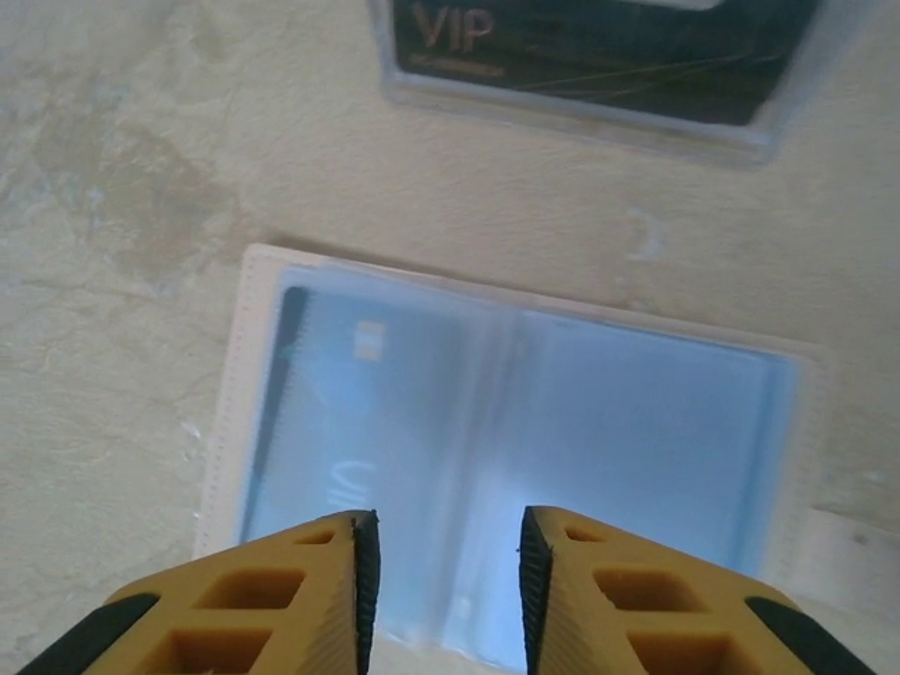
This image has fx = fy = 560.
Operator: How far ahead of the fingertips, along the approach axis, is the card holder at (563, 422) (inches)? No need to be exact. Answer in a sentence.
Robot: The gripper's remaining advance to be level with the card holder at (563, 422) is 2 in.
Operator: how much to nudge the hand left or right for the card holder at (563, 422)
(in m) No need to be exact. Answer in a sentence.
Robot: The left-right offset of the card holder at (563, 422) with respect to the end effector is 0.03 m to the right.
